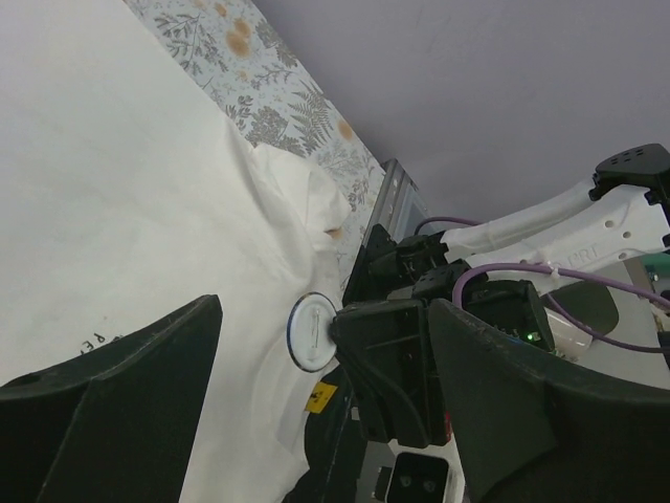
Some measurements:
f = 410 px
How far does pixel 161,290 lie from the point of view of this shot (centimetres)?
40.6
Could you tell me how far apart pixel 619,218 and pixel 161,290 really are (centimetres)?
44.9
Pixel 218,219 and pixel 398,190: distance (centimetres)?
45.4
Now find how far pixel 57,102 is from pixel 472,403. I need it in centimetres.
44.4
